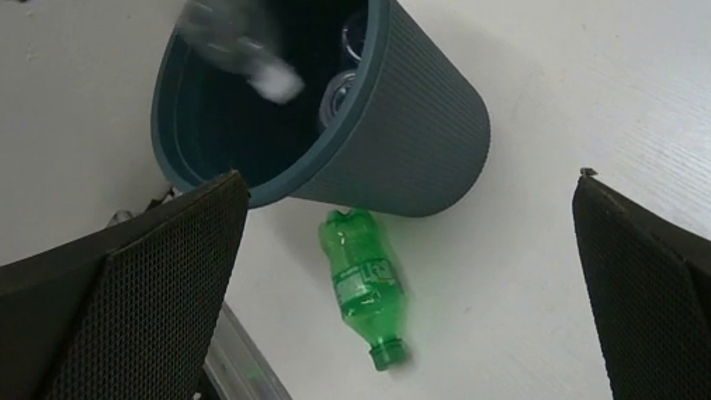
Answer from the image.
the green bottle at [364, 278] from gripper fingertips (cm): 40
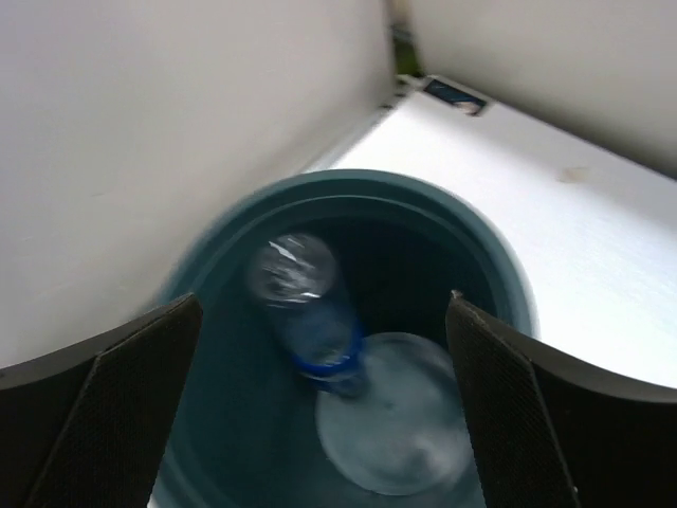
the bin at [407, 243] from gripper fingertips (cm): 15
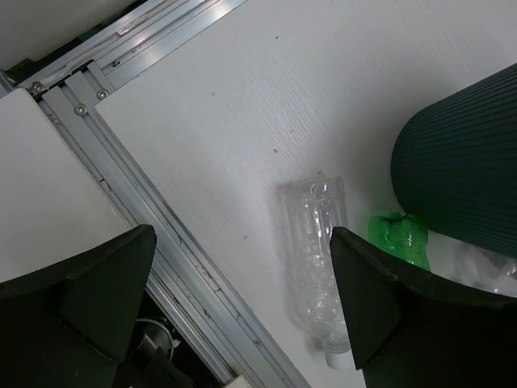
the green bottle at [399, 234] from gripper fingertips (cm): 24
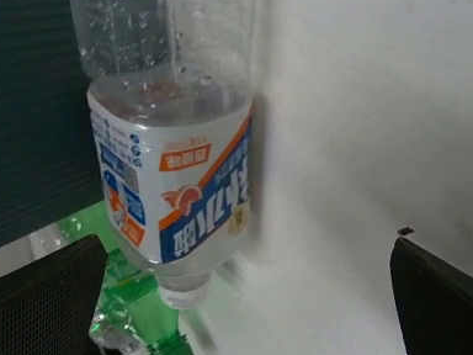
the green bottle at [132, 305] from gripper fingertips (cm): 22
